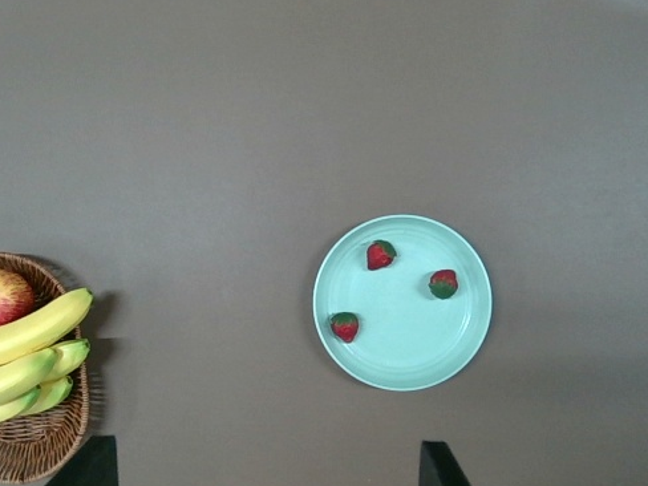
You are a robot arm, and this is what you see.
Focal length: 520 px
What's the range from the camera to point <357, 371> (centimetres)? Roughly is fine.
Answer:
Somewhere near 58 centimetres.
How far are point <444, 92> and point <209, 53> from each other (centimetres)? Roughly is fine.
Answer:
My estimate is 28 centimetres.
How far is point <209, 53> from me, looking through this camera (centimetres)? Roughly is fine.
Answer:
I'd say 62 centimetres.
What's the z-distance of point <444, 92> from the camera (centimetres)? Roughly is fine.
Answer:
Approximately 61 centimetres.
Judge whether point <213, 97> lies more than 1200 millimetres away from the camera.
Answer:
Nope
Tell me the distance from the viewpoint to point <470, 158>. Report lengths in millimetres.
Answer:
Around 607 millimetres.
